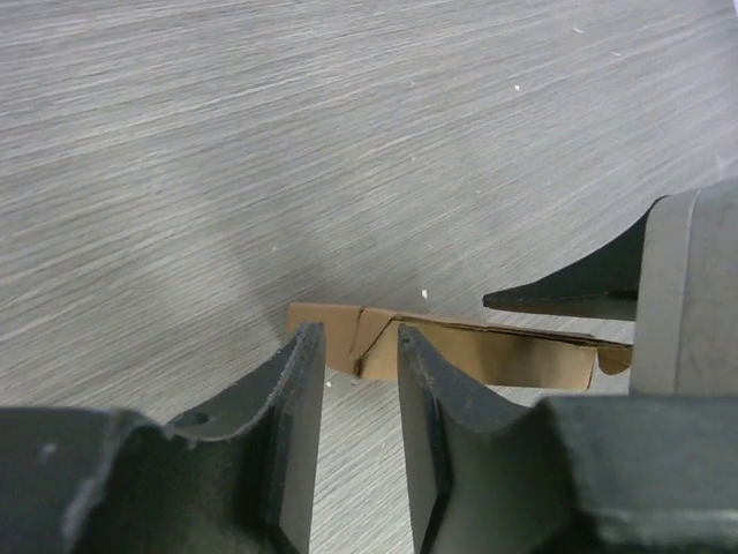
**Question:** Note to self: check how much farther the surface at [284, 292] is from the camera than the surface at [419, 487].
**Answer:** 14.6cm

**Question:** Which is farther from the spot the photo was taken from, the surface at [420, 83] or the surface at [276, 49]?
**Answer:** the surface at [420, 83]

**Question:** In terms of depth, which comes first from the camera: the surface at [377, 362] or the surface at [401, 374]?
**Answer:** the surface at [401, 374]

